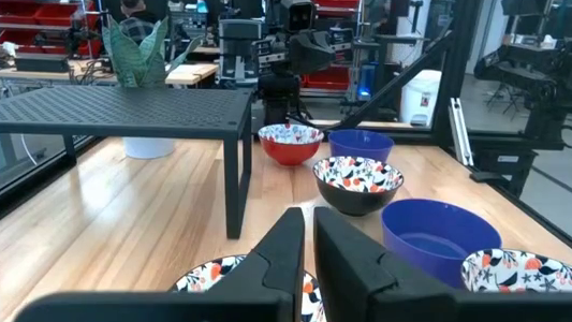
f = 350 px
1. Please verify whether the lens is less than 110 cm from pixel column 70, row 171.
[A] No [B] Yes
B
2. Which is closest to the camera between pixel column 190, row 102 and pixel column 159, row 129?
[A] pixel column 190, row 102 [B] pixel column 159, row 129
B
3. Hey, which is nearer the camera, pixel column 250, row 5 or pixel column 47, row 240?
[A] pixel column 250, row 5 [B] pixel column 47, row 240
B
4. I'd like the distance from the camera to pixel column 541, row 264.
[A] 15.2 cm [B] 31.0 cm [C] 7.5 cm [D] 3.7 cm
B
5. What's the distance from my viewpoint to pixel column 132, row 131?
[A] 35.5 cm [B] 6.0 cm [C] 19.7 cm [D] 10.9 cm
A
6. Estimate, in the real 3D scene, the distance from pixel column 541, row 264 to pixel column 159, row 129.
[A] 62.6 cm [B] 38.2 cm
B
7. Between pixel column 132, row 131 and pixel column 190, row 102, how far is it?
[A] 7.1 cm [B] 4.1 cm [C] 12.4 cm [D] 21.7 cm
C
